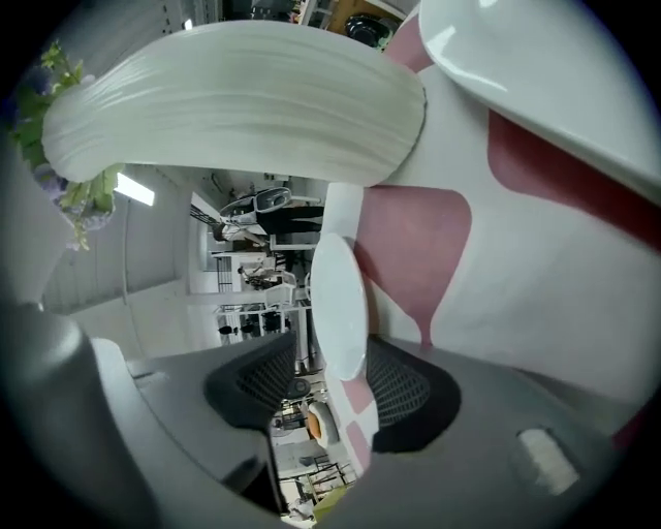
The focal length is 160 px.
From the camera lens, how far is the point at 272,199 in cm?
167.5

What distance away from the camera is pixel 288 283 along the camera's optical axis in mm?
2537

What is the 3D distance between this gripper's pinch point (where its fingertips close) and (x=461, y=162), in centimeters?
12.5

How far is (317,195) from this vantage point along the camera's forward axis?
2514mm

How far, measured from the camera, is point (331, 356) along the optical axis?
0.167 meters

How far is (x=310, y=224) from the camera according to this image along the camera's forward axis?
2.014 m

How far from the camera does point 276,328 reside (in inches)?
110.36

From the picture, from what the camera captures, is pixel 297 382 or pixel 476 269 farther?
pixel 297 382

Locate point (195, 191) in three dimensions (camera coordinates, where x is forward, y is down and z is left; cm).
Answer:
(279.6, -159.2, 316.3)

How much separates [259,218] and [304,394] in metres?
2.470

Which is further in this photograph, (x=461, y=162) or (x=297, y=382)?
(x=297, y=382)

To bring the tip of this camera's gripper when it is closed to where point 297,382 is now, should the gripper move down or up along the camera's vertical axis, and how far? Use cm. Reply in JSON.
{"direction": "down", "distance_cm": 176.3}

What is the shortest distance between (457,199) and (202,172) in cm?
535.9

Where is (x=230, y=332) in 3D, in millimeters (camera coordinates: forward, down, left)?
(2371, 1297, 1797)

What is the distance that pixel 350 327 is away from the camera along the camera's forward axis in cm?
13.5

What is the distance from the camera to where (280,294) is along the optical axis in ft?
8.659

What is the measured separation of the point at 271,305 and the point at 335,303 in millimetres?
2790

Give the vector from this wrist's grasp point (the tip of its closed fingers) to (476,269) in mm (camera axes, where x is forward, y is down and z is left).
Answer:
(-60, -49, -62)

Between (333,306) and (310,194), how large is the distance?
3.103 m

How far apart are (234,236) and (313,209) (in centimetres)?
102.6

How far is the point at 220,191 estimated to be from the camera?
4.531m

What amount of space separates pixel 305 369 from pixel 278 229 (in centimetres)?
236.7

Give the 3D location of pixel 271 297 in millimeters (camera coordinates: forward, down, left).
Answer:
(2578, 648, 1046)
